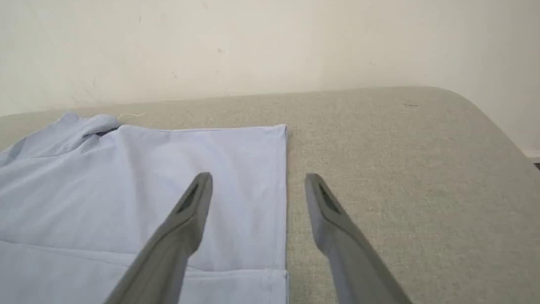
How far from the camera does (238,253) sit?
0.211m

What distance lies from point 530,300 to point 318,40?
19.05 inches

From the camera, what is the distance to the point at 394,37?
488mm

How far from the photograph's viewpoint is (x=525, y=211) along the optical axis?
0.229 metres

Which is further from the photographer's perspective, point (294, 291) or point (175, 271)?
point (294, 291)

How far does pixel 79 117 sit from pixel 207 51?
28.8cm

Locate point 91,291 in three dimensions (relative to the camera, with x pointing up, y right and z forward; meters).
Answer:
(-0.122, -0.156, 0.196)

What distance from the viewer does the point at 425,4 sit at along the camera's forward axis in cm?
44.8

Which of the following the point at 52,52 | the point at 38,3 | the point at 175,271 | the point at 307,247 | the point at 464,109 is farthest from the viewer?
the point at 52,52

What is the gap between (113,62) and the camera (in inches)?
22.79

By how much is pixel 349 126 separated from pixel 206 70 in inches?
14.80

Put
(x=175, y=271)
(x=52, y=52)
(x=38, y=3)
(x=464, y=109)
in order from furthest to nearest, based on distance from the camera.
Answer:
(x=52, y=52), (x=38, y=3), (x=464, y=109), (x=175, y=271)

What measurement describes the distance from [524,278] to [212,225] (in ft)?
0.871

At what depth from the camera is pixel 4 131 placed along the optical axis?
45.2cm

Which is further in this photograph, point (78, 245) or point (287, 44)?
point (287, 44)

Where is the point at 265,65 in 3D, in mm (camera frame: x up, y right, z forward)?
(190, -10, 549)

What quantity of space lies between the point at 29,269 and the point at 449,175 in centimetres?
44.3

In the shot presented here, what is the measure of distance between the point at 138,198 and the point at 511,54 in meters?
0.703

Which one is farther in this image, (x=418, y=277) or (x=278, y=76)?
(x=278, y=76)

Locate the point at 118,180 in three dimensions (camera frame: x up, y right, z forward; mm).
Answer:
(-35, -185, 289)

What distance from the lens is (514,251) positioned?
0.200 meters

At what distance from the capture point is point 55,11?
1.672 ft

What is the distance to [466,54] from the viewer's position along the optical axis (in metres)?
0.494
